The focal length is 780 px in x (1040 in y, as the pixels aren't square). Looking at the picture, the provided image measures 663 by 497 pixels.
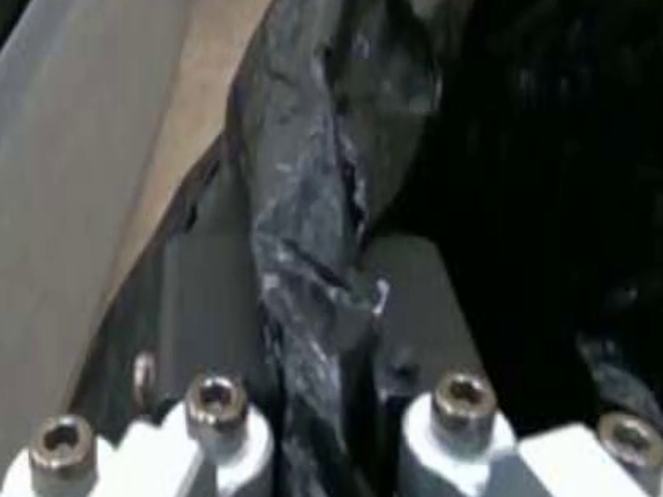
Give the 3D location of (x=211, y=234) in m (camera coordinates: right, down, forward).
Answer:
(-0.020, -0.002, 0.125)

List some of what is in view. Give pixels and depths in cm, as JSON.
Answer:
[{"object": "bag", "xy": [570, 175], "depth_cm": 21.6}]

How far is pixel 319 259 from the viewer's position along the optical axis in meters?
0.113

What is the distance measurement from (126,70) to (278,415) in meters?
0.669

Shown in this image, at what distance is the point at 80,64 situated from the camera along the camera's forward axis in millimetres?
638

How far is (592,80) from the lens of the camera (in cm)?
20.5

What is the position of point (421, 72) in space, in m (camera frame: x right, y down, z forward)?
(0.016, -0.024, 0.143)

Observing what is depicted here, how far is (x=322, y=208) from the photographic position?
0.384 ft

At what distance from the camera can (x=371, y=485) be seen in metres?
0.101

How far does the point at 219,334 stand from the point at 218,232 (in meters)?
0.023

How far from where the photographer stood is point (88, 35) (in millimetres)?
651

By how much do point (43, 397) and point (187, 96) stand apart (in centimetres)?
35.4

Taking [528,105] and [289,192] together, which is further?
[528,105]

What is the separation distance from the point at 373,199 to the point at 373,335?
0.081ft

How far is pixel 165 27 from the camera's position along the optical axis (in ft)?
2.771

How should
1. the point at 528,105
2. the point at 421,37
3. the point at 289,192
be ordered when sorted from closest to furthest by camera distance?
the point at 289,192, the point at 421,37, the point at 528,105

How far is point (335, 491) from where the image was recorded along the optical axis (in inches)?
3.82
